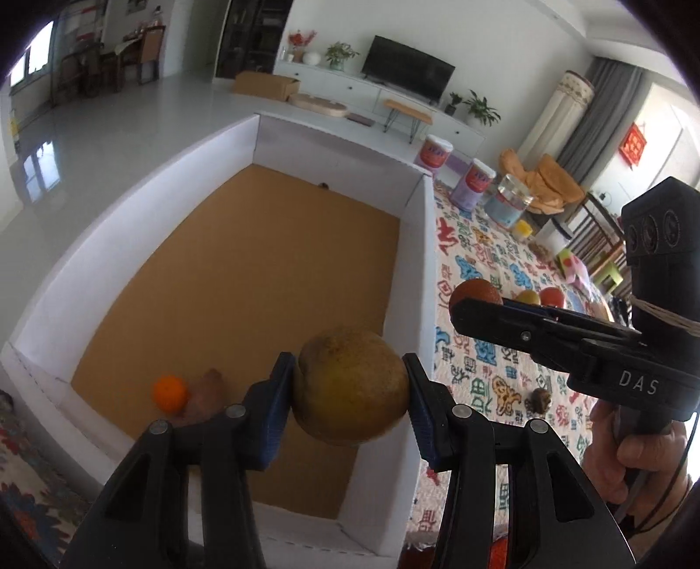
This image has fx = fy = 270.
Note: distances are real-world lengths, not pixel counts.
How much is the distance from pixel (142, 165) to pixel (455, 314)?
~71.2 inches.

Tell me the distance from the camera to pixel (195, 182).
~11.4 inches.

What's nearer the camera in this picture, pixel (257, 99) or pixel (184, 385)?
Pixel (184, 385).

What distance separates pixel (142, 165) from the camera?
~45.4 inches.

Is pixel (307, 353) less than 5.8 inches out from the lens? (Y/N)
Y.

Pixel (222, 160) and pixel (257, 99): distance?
~101.1 inches.

